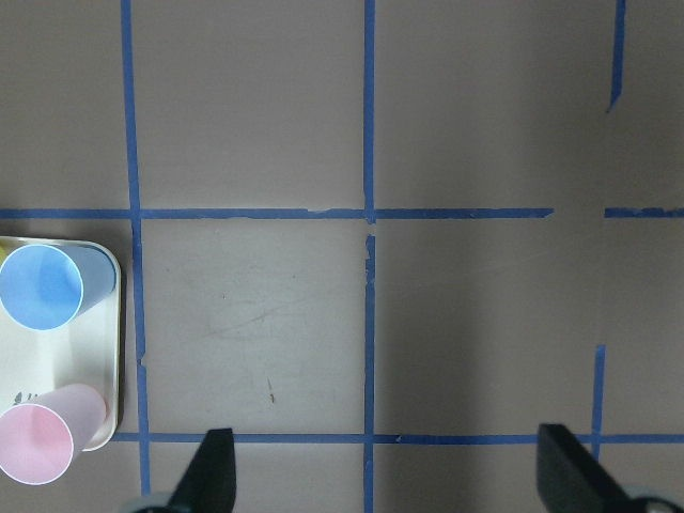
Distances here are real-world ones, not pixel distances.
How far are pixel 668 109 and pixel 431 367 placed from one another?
0.351 meters

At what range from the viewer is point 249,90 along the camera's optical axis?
49.1 centimetres

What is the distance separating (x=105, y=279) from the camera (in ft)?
1.575

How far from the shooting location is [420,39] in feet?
1.586

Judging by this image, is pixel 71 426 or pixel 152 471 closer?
pixel 71 426

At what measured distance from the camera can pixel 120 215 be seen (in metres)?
0.506

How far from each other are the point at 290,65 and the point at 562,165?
0.948 ft

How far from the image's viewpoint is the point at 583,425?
52.6 centimetres

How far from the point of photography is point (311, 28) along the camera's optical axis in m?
0.483

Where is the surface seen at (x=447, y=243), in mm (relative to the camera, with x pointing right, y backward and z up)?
(103, -505, 13)

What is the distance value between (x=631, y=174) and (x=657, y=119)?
2.35 inches

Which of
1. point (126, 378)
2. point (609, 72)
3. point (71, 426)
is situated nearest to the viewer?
point (71, 426)

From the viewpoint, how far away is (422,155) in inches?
19.53

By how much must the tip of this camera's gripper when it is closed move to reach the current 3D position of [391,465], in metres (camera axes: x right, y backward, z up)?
(0.037, -0.372, -0.168)

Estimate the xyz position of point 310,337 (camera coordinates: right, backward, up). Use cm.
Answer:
(-3.8, -51.8, -8.5)

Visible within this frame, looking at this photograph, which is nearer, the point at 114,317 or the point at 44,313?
the point at 44,313

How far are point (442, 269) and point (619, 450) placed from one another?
0.903ft

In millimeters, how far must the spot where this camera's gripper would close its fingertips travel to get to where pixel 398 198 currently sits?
362

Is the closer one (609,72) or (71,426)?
(71,426)

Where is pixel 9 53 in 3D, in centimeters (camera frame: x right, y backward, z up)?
(-33.7, -48.9, 20.1)

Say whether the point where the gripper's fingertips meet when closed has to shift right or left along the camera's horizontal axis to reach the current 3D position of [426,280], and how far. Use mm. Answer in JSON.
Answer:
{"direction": "right", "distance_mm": 71}

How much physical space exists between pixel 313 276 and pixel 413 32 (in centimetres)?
26.1

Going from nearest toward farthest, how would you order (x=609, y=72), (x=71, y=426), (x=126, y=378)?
(x=71, y=426), (x=609, y=72), (x=126, y=378)

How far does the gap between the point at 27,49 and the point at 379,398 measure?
0.503 m

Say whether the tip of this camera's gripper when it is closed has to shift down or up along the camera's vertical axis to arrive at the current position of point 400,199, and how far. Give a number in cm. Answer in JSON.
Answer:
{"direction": "up", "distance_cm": 11.6}

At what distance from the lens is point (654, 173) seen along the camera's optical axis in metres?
0.496

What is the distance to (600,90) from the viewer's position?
0.487m
